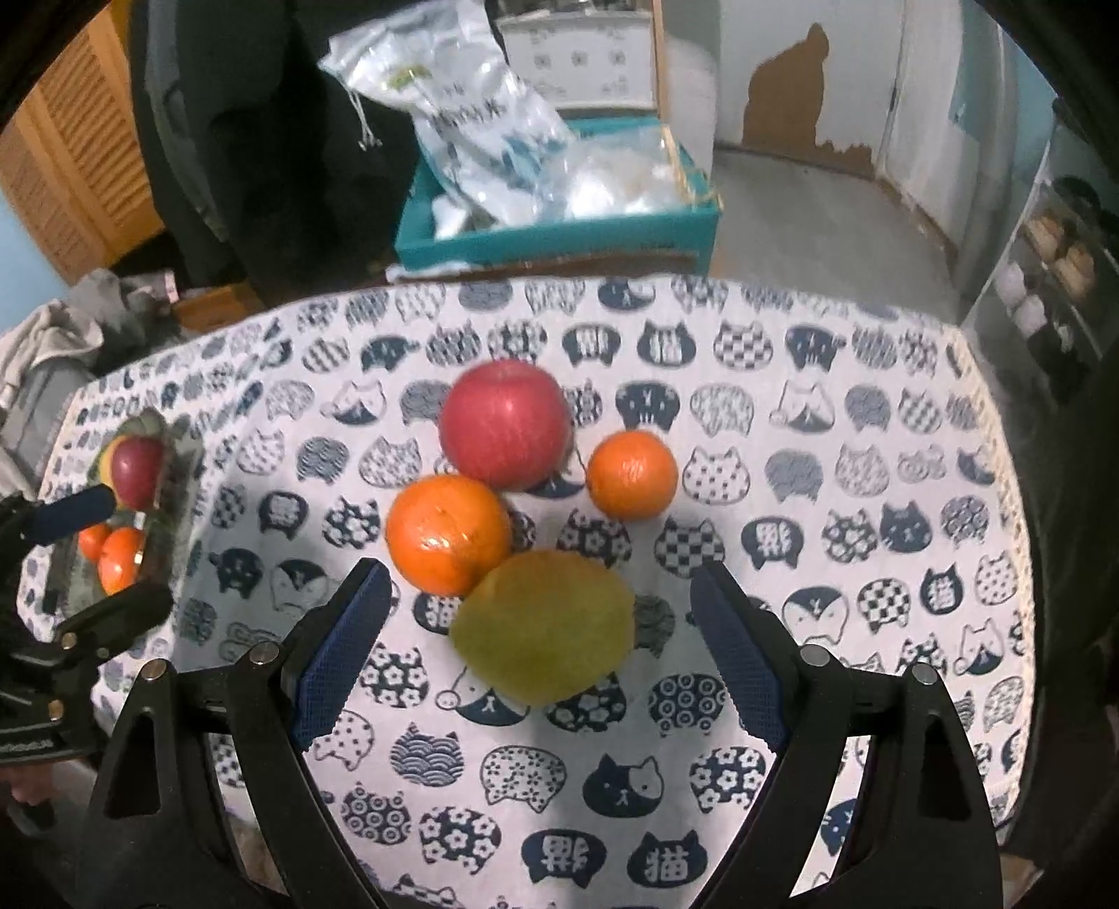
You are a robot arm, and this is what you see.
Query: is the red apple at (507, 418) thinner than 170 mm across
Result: Yes
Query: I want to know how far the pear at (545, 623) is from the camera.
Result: 161 mm
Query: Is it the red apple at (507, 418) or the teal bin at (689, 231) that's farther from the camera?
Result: The teal bin
